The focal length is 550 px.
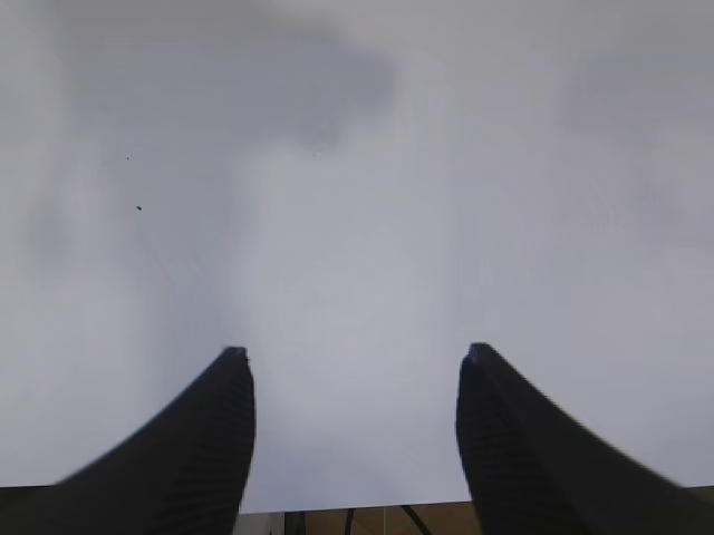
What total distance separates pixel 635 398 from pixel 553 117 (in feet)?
0.58

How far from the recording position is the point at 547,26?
29.9 centimetres

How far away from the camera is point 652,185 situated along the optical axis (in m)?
0.32

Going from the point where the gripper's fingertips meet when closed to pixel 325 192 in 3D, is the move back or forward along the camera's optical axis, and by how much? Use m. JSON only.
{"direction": "forward", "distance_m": 0.182}

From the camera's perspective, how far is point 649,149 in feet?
1.03

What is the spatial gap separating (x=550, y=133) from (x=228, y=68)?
18.0 centimetres

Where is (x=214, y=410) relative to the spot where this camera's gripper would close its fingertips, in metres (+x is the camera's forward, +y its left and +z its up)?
(-0.031, 0.022, -0.001)

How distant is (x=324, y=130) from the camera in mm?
299

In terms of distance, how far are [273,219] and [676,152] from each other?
0.760 ft

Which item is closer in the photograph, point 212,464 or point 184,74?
point 212,464

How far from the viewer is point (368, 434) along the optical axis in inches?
12.81

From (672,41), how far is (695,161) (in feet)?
0.22

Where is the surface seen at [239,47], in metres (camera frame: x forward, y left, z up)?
(0.289, 0.063, 0.105)

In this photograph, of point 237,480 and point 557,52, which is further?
point 557,52

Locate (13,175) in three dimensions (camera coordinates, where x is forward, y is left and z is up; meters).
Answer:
(0.290, 0.182, 0.037)

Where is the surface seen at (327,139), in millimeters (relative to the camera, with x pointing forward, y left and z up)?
(299, 17, 59)

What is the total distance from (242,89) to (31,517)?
0.847 ft

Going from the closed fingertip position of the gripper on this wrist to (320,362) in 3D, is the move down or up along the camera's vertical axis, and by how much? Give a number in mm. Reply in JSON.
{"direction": "down", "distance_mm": 42}

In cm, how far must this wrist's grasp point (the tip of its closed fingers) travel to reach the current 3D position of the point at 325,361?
20.1

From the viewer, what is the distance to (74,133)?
0.29 m

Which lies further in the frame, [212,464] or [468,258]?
[468,258]

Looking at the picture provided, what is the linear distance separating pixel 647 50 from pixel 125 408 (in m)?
0.35

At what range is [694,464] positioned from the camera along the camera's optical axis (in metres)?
0.34

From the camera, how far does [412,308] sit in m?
0.32

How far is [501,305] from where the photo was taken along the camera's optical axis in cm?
32.0
